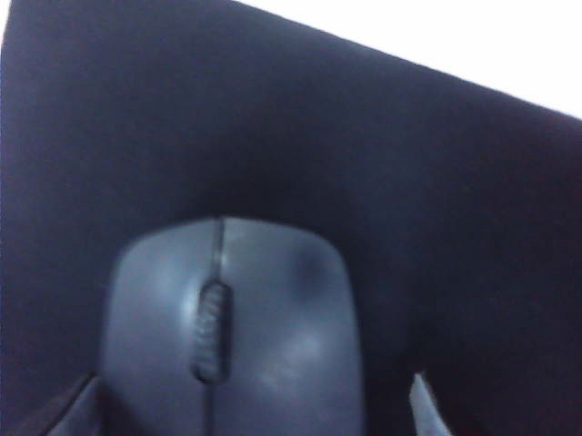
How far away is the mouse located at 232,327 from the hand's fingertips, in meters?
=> ~0.015 meters
